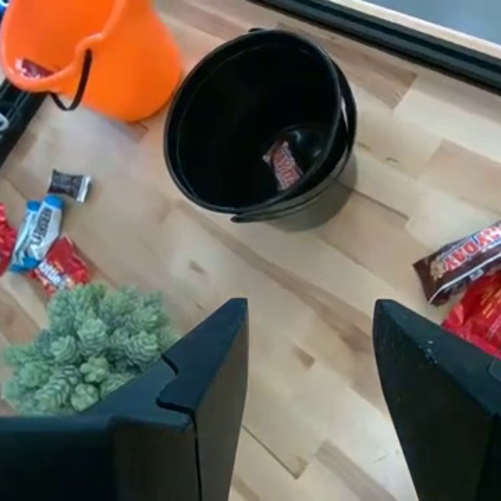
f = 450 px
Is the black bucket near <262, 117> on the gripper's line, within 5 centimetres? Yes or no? Yes.
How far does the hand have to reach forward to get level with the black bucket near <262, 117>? Approximately 34.6 centimetres.
